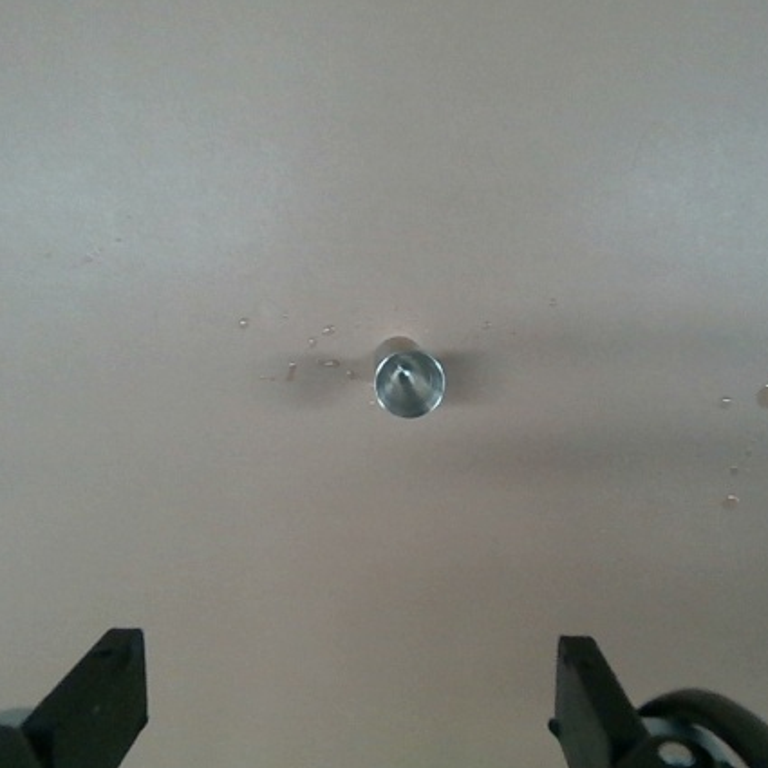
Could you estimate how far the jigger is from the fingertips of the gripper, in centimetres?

32.8 cm

